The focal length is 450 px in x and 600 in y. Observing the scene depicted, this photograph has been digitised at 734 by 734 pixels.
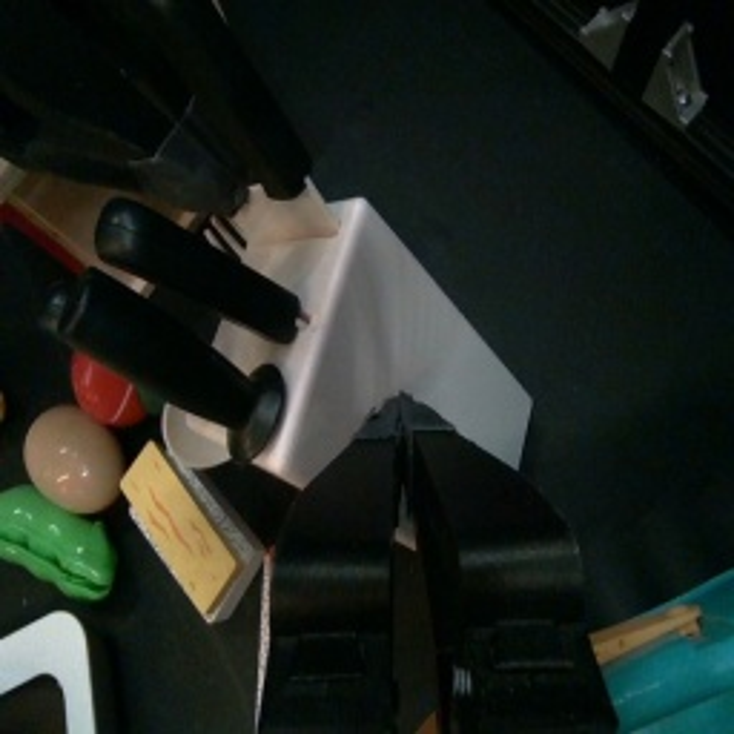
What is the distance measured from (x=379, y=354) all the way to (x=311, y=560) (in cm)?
7.1

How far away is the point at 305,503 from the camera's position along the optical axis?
87mm

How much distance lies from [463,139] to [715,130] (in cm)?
14.5

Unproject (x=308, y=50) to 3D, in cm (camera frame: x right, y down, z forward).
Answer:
(-4.7, -18.2, 34.6)

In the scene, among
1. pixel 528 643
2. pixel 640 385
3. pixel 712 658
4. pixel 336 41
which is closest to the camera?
pixel 528 643

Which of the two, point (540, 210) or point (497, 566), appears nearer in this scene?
point (497, 566)

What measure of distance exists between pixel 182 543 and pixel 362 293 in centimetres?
16.5

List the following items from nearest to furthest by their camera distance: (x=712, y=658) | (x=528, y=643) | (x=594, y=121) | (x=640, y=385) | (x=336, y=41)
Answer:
(x=528, y=643) → (x=712, y=658) → (x=640, y=385) → (x=594, y=121) → (x=336, y=41)

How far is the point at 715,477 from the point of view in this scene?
0.746ft

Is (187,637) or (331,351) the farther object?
(187,637)

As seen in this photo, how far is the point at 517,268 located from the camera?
0.274 meters

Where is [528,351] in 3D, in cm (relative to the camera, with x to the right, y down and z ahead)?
(9.2, -0.6, 26.0)

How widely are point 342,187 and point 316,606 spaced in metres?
0.266

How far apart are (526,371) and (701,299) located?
0.102 m

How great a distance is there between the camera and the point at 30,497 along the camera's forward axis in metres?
0.262

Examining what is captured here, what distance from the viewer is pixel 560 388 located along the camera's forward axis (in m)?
0.252

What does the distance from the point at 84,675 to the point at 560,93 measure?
38.0 cm

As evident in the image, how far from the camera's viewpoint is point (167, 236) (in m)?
0.099

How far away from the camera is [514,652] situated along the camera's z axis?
70 mm

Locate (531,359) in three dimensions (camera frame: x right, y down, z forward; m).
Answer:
(0.093, -0.002, 0.258)

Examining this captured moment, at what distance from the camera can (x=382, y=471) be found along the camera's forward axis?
0.319ft

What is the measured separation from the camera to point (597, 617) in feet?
0.727

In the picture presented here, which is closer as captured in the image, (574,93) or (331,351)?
(331,351)
